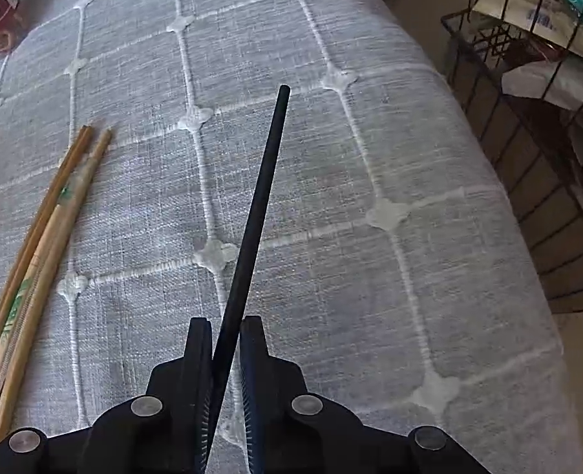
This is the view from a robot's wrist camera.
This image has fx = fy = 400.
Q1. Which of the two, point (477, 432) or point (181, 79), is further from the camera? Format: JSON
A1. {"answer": "point (181, 79)"}

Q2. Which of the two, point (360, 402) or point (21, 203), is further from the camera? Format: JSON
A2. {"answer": "point (21, 203)"}

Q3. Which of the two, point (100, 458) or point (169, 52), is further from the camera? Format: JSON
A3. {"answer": "point (169, 52)"}

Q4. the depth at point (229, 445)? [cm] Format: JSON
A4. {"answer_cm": 13.5}

